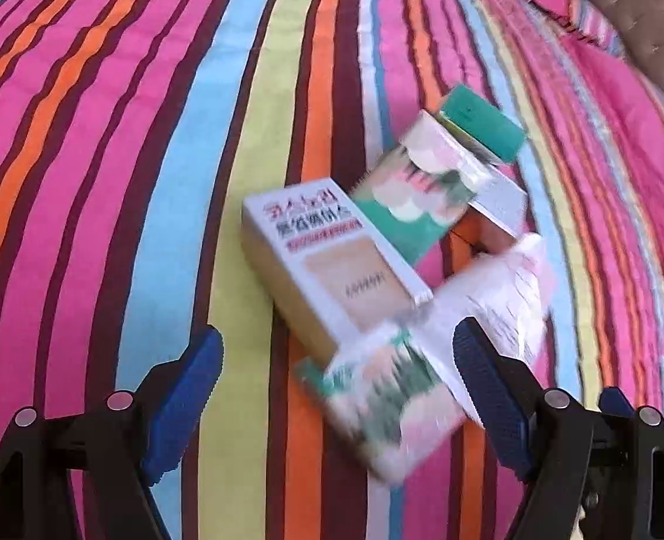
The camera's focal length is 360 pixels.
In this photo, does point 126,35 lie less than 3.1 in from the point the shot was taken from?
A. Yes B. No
B

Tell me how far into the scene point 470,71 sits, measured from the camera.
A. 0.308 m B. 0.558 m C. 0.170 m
A

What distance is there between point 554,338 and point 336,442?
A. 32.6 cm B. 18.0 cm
B

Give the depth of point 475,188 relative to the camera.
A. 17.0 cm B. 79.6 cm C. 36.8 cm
A

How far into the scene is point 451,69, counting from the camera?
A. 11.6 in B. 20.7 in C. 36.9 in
A

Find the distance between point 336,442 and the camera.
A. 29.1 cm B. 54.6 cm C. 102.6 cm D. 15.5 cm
D

